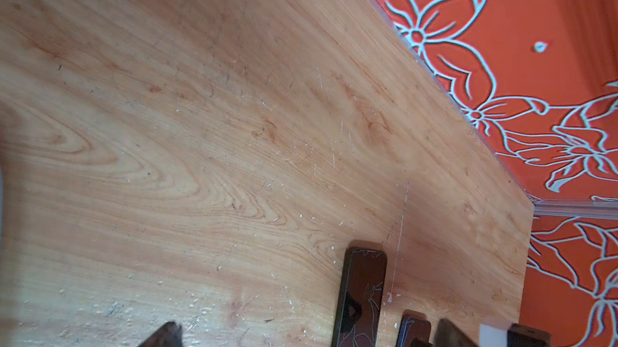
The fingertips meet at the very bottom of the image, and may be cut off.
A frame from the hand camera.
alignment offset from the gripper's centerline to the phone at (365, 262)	right 86mm and down 154mm
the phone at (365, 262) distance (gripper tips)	273mm
